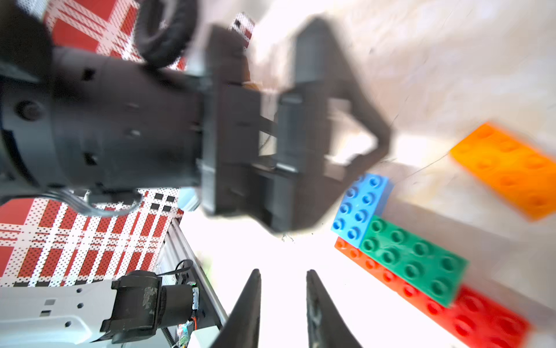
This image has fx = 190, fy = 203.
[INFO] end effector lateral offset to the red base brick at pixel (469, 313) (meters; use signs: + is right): 0.13
